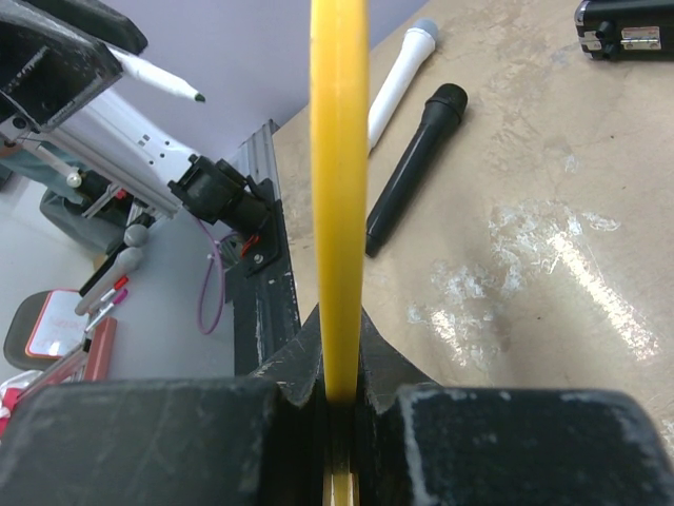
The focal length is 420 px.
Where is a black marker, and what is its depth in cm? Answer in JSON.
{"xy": [445, 108], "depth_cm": 48.8}
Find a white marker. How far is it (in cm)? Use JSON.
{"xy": [419, 39], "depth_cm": 60.2}
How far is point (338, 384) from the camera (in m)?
0.082
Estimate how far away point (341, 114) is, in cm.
5.3
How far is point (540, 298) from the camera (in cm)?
35.0
